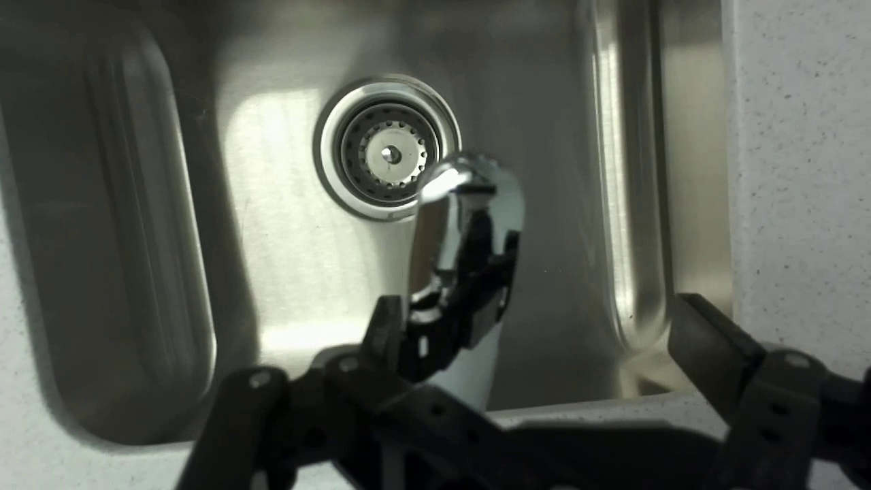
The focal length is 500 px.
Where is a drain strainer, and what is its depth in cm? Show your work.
Location: (388, 133)
Edge pixels: (340, 202), (424, 85)
Size in the image = sqrt((424 - 340)**2 + (202 - 85)**2) = 144 px
Physical size ~ 11.9 cm
Depth = focal length * physical size / size in the image = 500 * 11.9 / 144 = 41.3 cm
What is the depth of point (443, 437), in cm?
8.4
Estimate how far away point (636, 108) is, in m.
0.367
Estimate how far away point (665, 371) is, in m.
0.330
